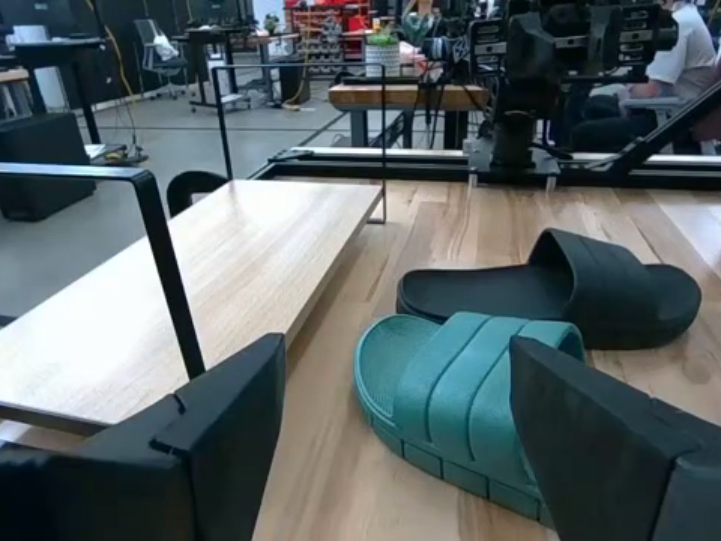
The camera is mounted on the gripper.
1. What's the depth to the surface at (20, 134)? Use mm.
Approximately 2976 millimetres.
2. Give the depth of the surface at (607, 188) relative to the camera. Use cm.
68.1 centimetres.
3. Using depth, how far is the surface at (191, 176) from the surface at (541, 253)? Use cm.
About 46.7 centimetres.
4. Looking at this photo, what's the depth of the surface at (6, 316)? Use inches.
It's about 85.5 inches away.
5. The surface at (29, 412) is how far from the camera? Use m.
It's 0.279 metres away.
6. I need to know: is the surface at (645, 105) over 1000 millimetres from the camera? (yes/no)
yes
